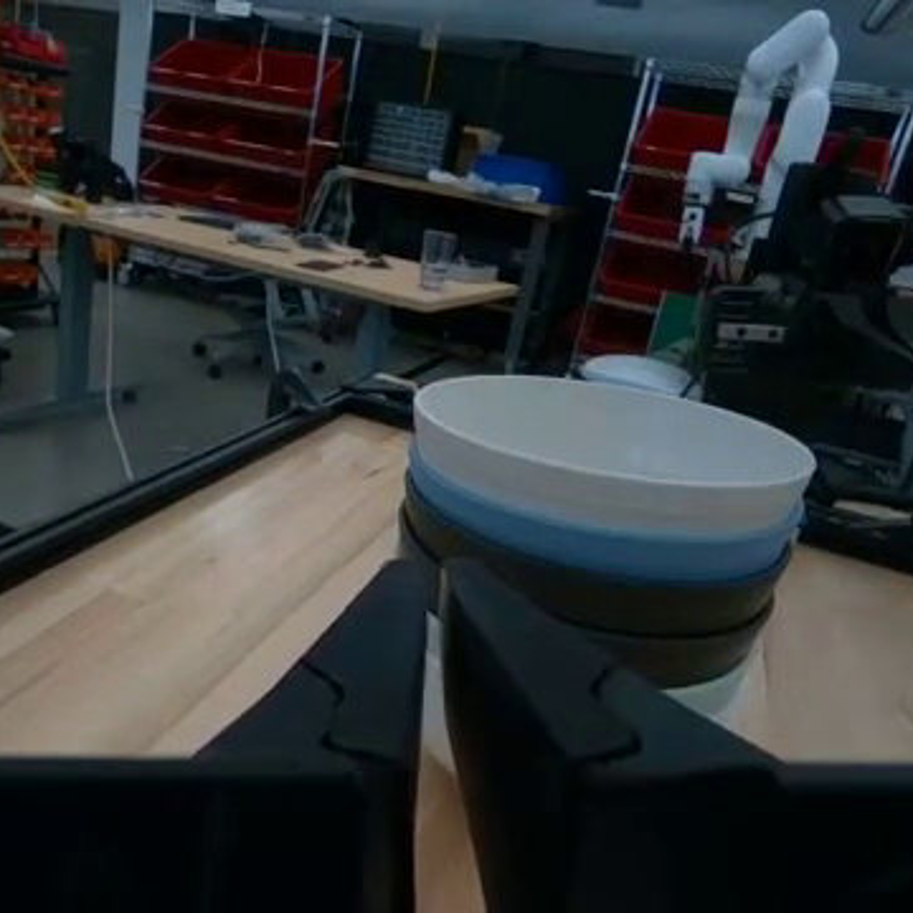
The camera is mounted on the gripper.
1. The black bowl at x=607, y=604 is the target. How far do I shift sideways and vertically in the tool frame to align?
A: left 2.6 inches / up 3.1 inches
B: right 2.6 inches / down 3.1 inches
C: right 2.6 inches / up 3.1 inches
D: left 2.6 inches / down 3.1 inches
B
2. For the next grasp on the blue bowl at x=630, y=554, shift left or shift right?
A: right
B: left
A
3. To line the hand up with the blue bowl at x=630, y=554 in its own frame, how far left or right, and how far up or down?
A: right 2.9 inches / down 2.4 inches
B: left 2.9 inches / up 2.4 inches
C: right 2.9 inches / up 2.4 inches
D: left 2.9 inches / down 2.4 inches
A
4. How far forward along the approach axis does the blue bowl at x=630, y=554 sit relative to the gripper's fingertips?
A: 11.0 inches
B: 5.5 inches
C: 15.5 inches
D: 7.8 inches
B
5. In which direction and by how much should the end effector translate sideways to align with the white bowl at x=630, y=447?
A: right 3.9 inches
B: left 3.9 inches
A
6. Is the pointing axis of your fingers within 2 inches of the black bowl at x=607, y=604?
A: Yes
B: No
B
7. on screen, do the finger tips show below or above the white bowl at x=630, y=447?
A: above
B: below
B
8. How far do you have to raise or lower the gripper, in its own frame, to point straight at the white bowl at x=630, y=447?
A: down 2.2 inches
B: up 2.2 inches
A
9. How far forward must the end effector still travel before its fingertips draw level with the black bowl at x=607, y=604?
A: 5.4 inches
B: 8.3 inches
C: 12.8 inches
A
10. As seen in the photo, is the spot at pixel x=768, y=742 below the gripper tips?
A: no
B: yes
B
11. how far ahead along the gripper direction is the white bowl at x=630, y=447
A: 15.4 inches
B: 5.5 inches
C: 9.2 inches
C
